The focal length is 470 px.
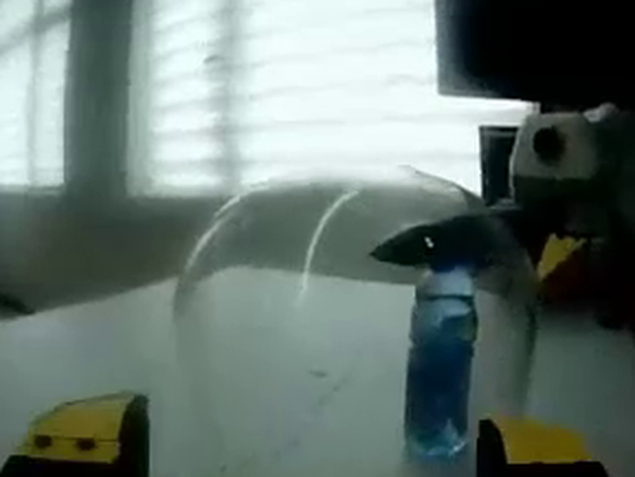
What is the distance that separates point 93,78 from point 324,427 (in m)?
2.227

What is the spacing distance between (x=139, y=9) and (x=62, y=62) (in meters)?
0.704

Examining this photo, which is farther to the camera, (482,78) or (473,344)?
(482,78)

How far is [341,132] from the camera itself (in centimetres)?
152.4

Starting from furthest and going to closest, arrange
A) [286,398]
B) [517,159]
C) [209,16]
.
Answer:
1. [209,16]
2. [286,398]
3. [517,159]

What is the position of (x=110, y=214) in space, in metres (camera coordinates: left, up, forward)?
(1.026, 0.112, 2.151)

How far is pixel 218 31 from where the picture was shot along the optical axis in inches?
66.82

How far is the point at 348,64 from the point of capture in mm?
1474

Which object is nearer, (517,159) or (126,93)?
(517,159)

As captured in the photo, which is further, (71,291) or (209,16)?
(71,291)

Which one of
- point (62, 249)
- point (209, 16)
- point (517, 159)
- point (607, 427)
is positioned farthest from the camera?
point (62, 249)

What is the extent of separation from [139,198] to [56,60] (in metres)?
1.117

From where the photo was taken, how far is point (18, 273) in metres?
2.757

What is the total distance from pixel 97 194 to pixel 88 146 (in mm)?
261

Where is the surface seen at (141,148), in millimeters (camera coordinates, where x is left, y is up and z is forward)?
(801, 403, 1983)

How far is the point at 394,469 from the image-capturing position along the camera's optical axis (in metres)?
0.420

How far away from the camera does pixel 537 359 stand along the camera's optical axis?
26.02 inches

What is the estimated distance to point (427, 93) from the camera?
4.486 feet

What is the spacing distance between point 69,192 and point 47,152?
1.115ft

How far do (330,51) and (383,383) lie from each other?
3.992 feet

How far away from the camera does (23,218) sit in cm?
262.0

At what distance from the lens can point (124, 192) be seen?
2081mm

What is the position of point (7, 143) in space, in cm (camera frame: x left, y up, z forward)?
(212.4, 61.7, 262.4)
